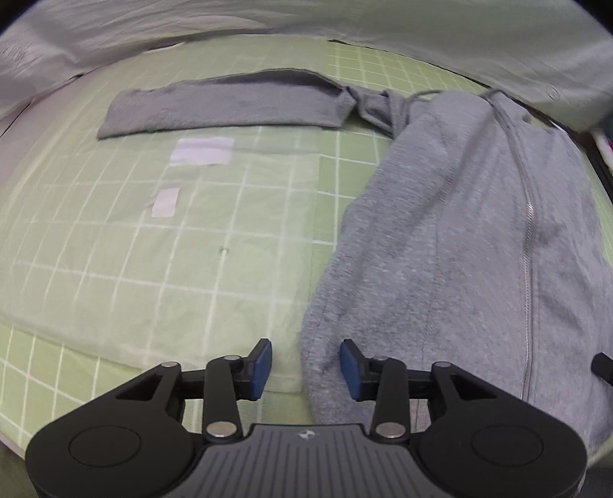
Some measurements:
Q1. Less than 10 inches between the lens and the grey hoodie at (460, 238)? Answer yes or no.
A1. Yes.

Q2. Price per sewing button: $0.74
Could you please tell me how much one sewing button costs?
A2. $0.74 per button

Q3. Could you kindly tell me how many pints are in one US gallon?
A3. There are 8 US pints in one US gallon.

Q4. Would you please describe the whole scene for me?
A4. A grey zip-up garment is spread over a pale green surface with a white grid pattern, with one sleeve stretched out to the left. Whitish sheeting is visible along the edges. Black gripper parts can be seen at the bottom of the view.

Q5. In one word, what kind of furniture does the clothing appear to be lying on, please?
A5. Table

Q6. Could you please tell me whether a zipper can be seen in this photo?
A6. Yes, there is a zipper on the grey garment.

